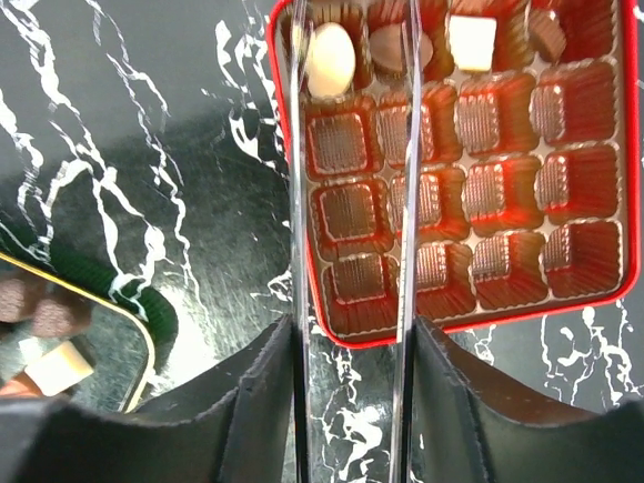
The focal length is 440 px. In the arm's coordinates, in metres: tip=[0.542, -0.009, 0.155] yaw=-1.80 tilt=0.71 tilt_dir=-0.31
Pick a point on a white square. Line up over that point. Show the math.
White square: pixel (472, 42)
Spot straight below the gripper: (340, 262)
Gap right in the picture ≈ 0.077 m
Gap up in the picture ≈ 0.129 m
Picture right, in the arm's axes = (cos(yaw), sin(yaw)) = (cos(-1.80), sin(-1.80)) = (-0.227, -0.974)
Picture up, in the arm's axes = (-sin(yaw), cos(yaw)) = (0.974, -0.227)
Move = gap right × picture right + gap up × picture up = 0.077 × (-0.227, -0.974) + 0.129 × (0.974, -0.227) = (0.108, -0.104) m
Target = tip + move = (0.542, -0.009) + (0.108, -0.104) = (0.650, -0.113) m
Distance to move = √(0.108² + (-0.104)²) = 0.150 m
Lined up before the move (within 0.02 m)? 0.150 ≥ 0.02, so no
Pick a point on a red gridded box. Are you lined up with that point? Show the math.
Red gridded box: pixel (631, 218)
Spot straight below the gripper: (340, 262)
Gap right in the picture ≈ 0.161 m
Gap up in the picture ≈ 0.029 m
Picture right, in the arm's axes = (cos(yaw), sin(yaw)) = (cos(-1.80), sin(-1.80)) = (-0.227, -0.974)
Picture up, in the arm's axes = (-sin(yaw), cos(yaw)) = (0.974, -0.227)
Move = gap right × picture right + gap up × picture up = 0.161 × (-0.227, -0.974) + 0.029 × (0.974, -0.227) = (-0.008, -0.163) m
Target = tip + move = (0.542, -0.009) + (-0.008, -0.163) = (0.534, -0.172) m
Distance to move = √((-0.008)² + (-0.163)²) = 0.163 m
Lined up (within 0.02 m)? 0.163 ≥ 0.02, so no
